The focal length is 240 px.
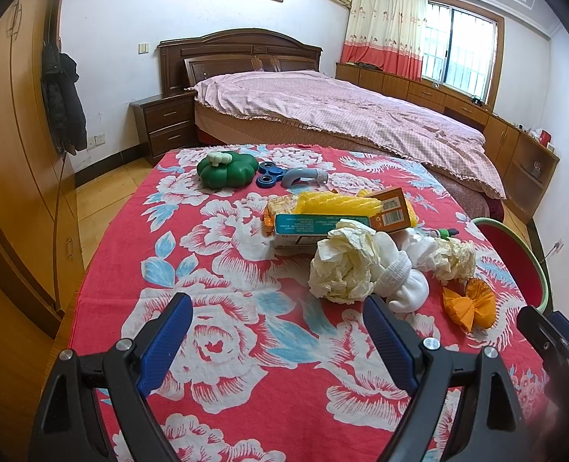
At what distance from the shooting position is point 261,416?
123 millimetres

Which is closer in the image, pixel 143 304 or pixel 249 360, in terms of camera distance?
pixel 249 360

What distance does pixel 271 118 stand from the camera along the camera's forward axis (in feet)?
3.543

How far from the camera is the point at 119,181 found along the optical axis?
139.9 centimetres

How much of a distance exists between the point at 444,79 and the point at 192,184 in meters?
3.770

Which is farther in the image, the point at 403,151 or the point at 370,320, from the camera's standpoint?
the point at 403,151

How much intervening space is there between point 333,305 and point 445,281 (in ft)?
0.435

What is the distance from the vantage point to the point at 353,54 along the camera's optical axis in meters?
2.647

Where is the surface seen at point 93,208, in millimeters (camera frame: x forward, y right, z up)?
(1151, -1241, 146)

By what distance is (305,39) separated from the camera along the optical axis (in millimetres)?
2214

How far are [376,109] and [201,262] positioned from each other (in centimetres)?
147.5

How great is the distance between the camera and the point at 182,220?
270mm

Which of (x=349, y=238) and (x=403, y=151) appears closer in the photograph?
(x=349, y=238)

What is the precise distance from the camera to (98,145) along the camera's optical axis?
1.329 metres

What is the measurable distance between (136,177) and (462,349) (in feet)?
6.101

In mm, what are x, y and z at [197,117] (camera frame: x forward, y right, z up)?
(1517, -644, 853)

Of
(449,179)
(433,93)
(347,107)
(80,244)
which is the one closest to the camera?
(449,179)

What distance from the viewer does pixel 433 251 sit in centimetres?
19.1

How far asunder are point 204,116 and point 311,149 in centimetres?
133.8

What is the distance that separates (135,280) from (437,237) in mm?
348

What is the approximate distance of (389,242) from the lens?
0.200m

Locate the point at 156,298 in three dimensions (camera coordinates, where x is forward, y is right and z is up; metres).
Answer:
(0.187, -0.118, -0.062)

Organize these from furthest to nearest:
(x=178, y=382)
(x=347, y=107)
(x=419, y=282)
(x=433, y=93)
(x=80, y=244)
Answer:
(x=433, y=93)
(x=347, y=107)
(x=80, y=244)
(x=419, y=282)
(x=178, y=382)
